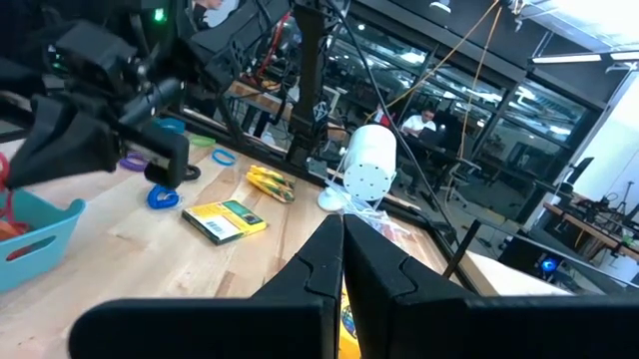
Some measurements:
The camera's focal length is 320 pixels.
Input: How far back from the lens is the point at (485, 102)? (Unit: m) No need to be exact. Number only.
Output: 3.8
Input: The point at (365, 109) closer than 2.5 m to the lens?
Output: No
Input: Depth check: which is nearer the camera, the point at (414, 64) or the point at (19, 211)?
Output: point at (19, 211)
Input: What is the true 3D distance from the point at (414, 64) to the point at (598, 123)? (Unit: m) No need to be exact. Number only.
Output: 2.1
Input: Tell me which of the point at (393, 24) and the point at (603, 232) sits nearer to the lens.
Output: point at (603, 232)
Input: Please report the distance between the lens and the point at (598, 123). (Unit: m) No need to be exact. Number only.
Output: 3.5
